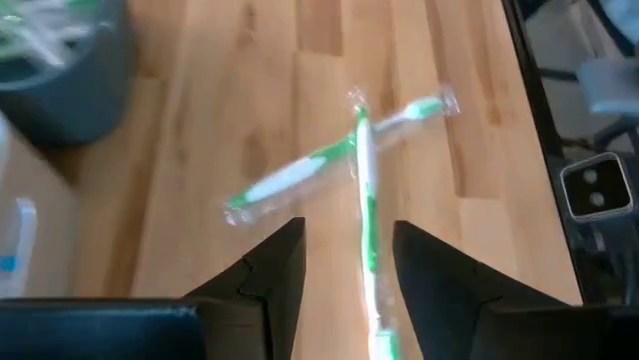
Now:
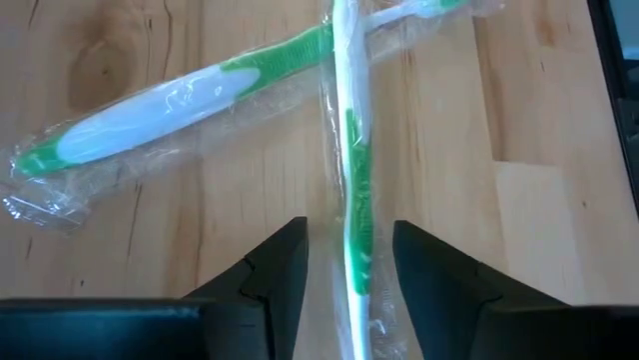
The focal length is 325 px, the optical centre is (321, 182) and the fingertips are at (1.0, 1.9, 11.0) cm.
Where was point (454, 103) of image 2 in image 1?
[432, 166]
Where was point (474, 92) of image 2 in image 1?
[445, 158]
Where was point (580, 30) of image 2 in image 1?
[520, 116]
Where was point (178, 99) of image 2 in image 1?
[290, 173]
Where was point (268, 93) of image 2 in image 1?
[331, 170]
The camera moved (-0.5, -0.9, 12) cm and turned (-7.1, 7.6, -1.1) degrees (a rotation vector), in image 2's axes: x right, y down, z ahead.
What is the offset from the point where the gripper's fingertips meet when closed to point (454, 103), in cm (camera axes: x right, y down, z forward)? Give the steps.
Match in image 1: (432, 166)
Lens distortion: small
With the camera's turn undone = (432, 166) rotated by (7.1, -7.6, 1.1) degrees = (387, 128)
Parallax in x = 387 - 454 = -67 px
Pixels from centre = 387 - 321 = 66 px
Depth = (focal length * move right - pixels from centre * move ahead) / parallax = (325 * (-0.5) - 66 * 12) / (-67) = (-162.5 - 792) / (-67) = -954.5 / (-67) = 14.2 cm
Right of the camera = (x - centre x) * depth / focal length = (454 - 321) * 14.2 / 325 = 5.8 cm
Down from the camera = (y - centre y) * depth / focal length = (103 - 182) * 14.2 / 325 = -3.5 cm
Offset = (right, down, depth) - fingertips = (5.8, -3.5, 14.2) - (1.0, 1.9, 11.0) = (4.8, -5.4, 3.2) cm
Is that point where the fingertips would close? no
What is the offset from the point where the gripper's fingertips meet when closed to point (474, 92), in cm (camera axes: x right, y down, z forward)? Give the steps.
Match in image 1: (445, 158)
Lens distortion: small
With the camera's turn undone = (445, 158) rotated by (7.1, -7.6, 1.1) degrees = (400, 121)
Parallax in x = 400 - 474 = -74 px
Pixels from centre = 400 - 321 = 79 px
Depth = (focal length * move right - pixels from centre * move ahead) / parallax = (325 * (-0.5) - 79 * 12) / (-74) = (-162.5 - 948) / (-74) = -1110.5 / (-74) = 15.0 cm
Right of the camera = (x - centre x) * depth / focal length = (474 - 321) * 15.0 / 325 = 7.1 cm
Down from the camera = (y - centre y) * depth / focal length = (92 - 182) * 15.0 / 325 = -4.2 cm
Offset = (right, down, depth) - fingertips = (7.1, -4.2, 15.0) - (1.0, 1.9, 11.0) = (6.1, -6.1, 4.0) cm
Is that point where the fingertips would close? no
